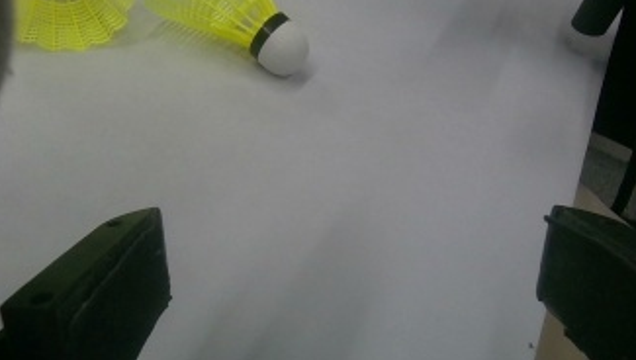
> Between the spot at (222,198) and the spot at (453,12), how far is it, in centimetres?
~24.3 cm
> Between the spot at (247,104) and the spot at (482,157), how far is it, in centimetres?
~12.1 cm
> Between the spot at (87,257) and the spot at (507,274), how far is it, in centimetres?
~15.8 cm
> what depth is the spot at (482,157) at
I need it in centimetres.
~21.8 cm
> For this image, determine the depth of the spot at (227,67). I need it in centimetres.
~22.0 cm
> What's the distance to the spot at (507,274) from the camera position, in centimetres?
~17.3 cm
